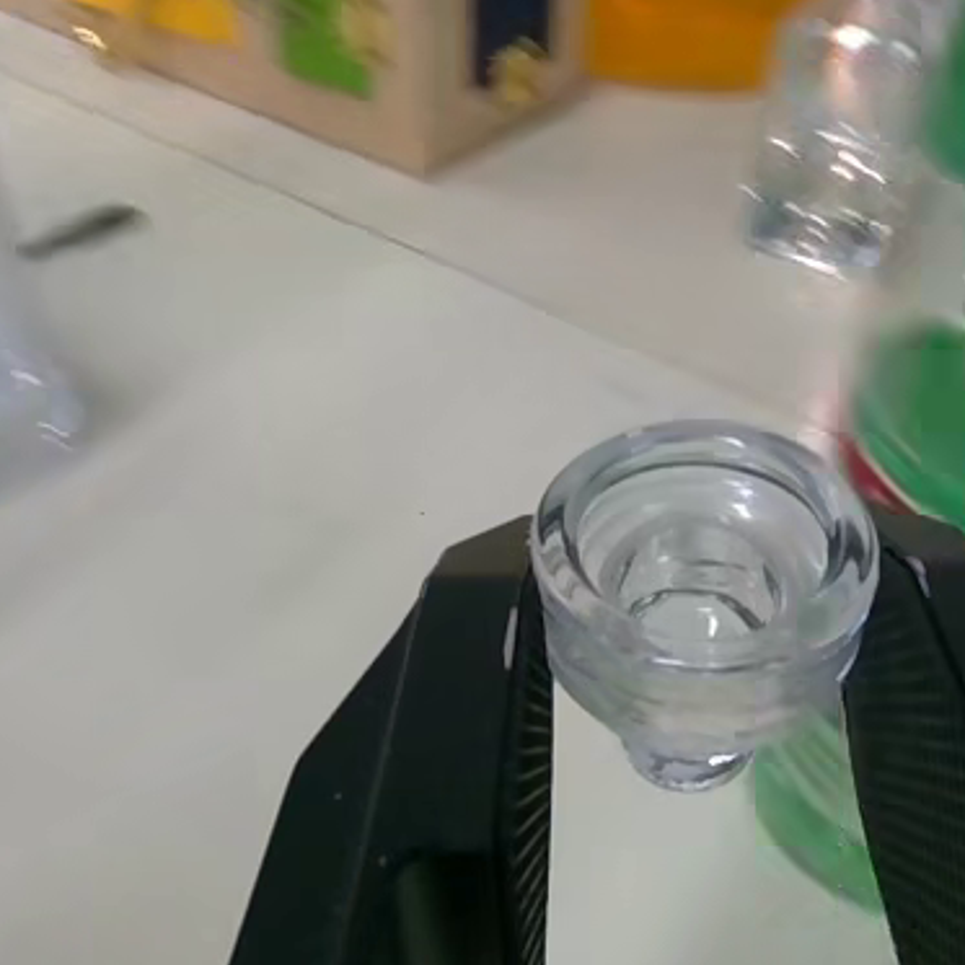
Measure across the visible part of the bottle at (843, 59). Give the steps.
Physical size ≈ 5.0 cm
Opposite edges: (779, 45), (921, 77)
Size in the image = √((921 - 779)² + (77 - 45)²) = 146 px
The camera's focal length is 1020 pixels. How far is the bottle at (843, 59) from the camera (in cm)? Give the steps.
Depth = focal length × physical size / size in the image = 1020 × 5.0 / 146 = 34.9 cm
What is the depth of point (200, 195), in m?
0.391
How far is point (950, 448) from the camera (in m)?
0.141
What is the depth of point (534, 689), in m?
0.072
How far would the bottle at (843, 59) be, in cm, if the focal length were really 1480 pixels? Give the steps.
Depth = focal length × physical size / size in the image = 1480 × 5.0 / 146 = 50.7 cm
